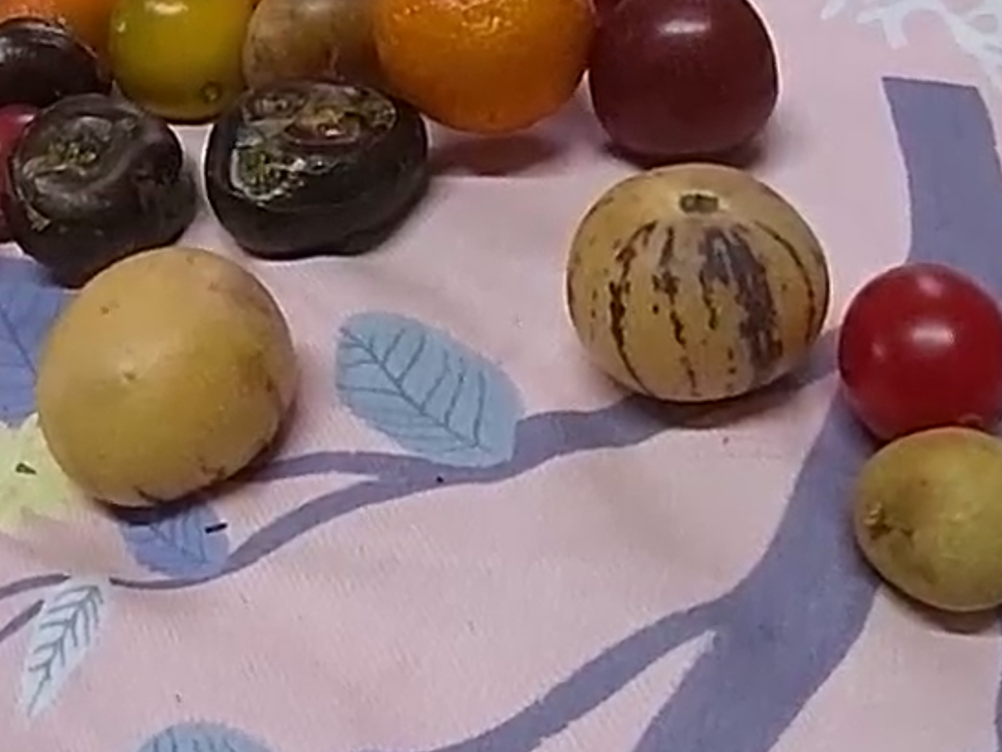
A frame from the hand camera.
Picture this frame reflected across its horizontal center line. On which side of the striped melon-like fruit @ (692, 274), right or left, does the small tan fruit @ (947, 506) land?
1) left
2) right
2) right

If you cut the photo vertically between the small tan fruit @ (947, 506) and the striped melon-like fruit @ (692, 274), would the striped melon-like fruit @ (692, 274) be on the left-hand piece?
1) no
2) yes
2) yes

